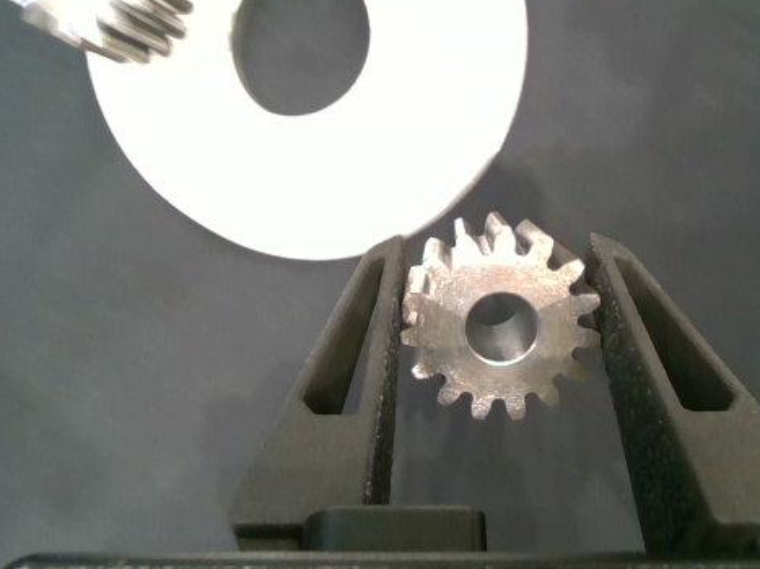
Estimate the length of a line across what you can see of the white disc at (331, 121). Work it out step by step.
Physical size ≈ 13.5 cm
Endpoints: (108, 121), (511, 121)
Size in the image = 511 − 108 = 403 px
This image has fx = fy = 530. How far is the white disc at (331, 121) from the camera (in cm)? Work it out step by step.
Depth = focal length × physical size ÷ size in the image = 530 × 13.5 ÷ 403 = 17.8 cm
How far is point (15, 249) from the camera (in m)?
0.192
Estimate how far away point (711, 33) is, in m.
0.167
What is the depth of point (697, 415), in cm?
7.5
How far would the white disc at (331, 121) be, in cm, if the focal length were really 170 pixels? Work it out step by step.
Depth = focal length × physical size ÷ size in the image = 170 × 13.5 ÷ 403 = 5.7 cm
